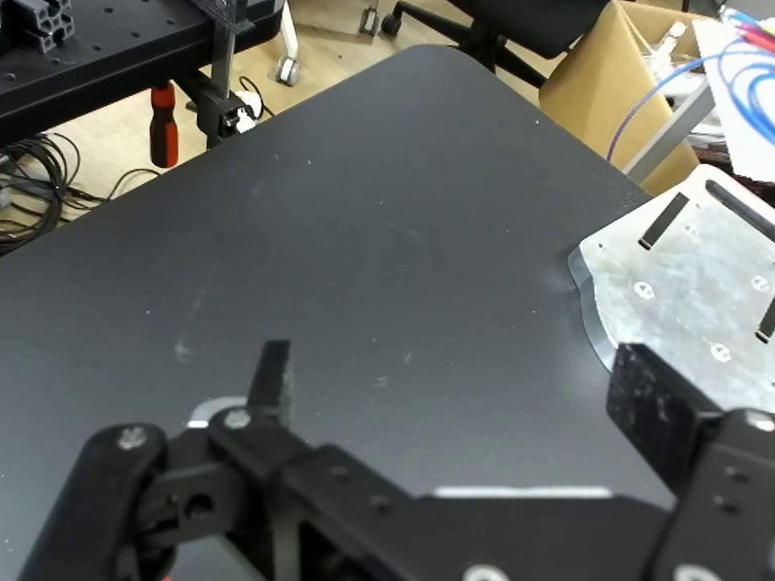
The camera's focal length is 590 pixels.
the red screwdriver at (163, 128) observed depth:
566mm.
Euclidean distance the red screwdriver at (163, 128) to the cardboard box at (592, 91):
1114mm.
